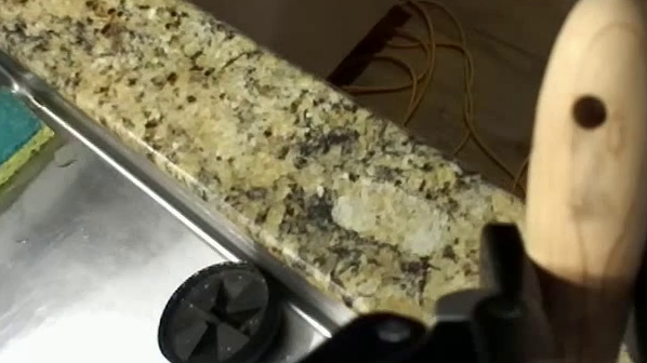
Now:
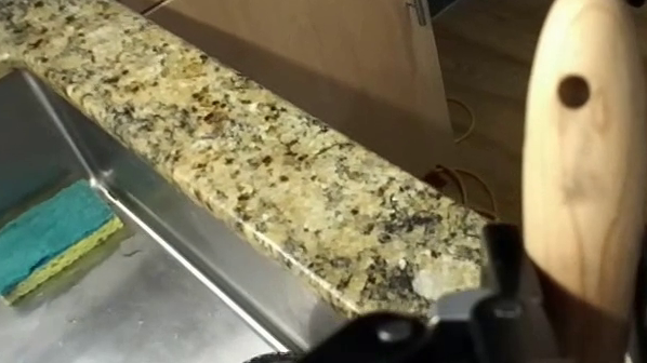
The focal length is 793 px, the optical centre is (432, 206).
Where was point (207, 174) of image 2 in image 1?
[110, 99]
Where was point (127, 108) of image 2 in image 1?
[18, 25]
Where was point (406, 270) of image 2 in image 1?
[324, 198]
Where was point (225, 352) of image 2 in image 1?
[174, 262]
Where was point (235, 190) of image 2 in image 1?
[141, 116]
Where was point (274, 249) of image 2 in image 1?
[188, 181]
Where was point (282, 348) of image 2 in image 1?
[232, 257]
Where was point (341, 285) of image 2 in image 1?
[259, 220]
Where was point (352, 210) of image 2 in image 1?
[264, 131]
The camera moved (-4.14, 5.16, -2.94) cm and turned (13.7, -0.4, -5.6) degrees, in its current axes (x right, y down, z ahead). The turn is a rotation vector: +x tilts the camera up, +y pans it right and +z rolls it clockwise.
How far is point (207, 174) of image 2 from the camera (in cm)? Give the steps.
In image 1: (110, 99)
Lens distortion: small
With the camera's turn undone = (110, 99) rotated by (-13.7, 0.4, 5.6) degrees = (122, 259)
Shift in x = 122 - 207 = -85 px
Pixels from centre = 122 - 432 = -310 px
Depth = (focal length * move right - pixels from centre * move ahead) / shift = (793 * (-4.14) - (-310) * (-2.94)) / (-85) = (-3283.02 - 911.4) / (-85) = -4194.42 / (-85) = 49.3 cm
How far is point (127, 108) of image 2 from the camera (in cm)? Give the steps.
In image 1: (18, 25)
Lens distortion: small
With the camera's turn undone = (18, 25) rotated by (-13.7, 0.4, 5.6) degrees = (47, 180)
Shift in x = 47 - 127 = -80 px
Pixels from centre = 47 - 432 = -385 px
Depth = (focal length * move right - pixels from centre * move ahead) / shift = (793 * (-4.14) - (-385) * (-2.94)) / (-80) = (-3283.02 - 1131.9) / (-80) = -4414.92 / (-80) = 55.2 cm
